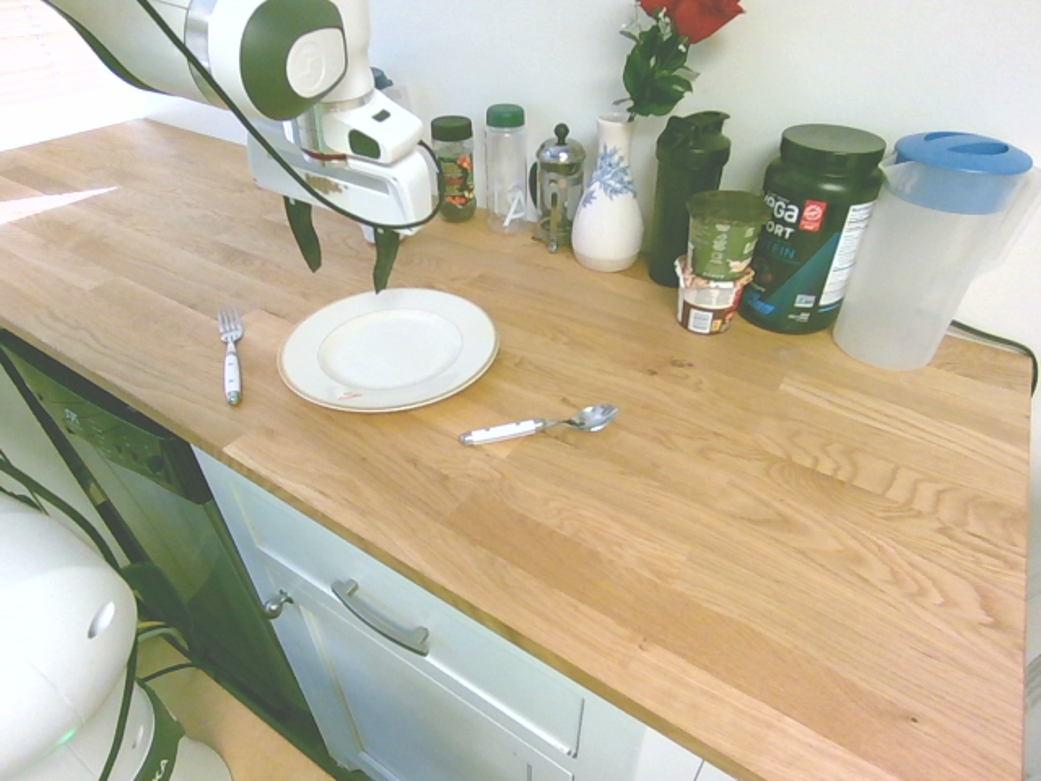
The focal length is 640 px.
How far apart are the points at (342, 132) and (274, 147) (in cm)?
11.1
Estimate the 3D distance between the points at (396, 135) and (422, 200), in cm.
6.9
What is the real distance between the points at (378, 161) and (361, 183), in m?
0.043
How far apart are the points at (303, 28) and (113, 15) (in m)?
0.135
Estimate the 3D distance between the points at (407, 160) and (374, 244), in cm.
11.0
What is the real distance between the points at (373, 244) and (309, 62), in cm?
22.3
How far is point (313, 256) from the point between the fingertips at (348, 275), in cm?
4.5
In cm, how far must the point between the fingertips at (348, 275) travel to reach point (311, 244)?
5.2
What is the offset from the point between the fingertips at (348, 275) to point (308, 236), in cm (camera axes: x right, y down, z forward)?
-3.7, -3.8, -3.1
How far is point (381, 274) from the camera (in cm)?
70.7
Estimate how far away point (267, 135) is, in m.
0.634
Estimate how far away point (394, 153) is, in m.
0.580
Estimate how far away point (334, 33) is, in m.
0.491
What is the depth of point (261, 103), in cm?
47.3
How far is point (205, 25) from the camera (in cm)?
44.8
